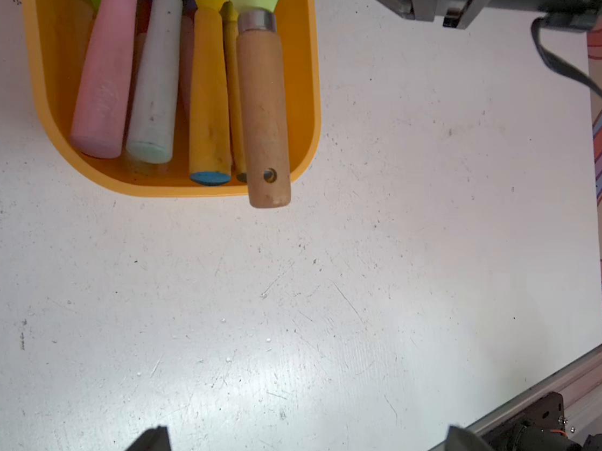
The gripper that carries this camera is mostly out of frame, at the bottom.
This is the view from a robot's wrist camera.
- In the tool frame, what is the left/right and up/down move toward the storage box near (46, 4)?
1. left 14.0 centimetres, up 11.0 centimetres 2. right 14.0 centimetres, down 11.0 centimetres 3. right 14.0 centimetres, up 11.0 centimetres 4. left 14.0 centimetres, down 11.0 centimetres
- 1.
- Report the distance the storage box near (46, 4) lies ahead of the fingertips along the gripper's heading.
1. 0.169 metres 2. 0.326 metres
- 1.
